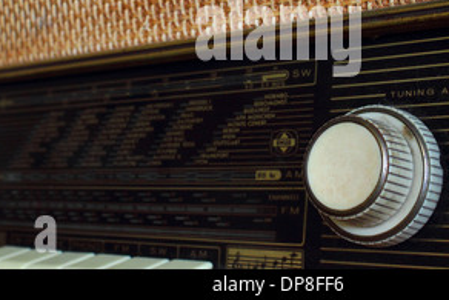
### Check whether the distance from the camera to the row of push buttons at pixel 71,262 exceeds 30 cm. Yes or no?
Yes.

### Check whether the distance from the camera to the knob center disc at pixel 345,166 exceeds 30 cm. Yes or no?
Yes.

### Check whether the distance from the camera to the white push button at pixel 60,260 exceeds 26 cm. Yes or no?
Yes.

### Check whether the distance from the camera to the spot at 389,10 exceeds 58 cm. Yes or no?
No.

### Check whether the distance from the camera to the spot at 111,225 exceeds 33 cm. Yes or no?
Yes.

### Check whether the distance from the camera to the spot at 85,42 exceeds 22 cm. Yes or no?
Yes.

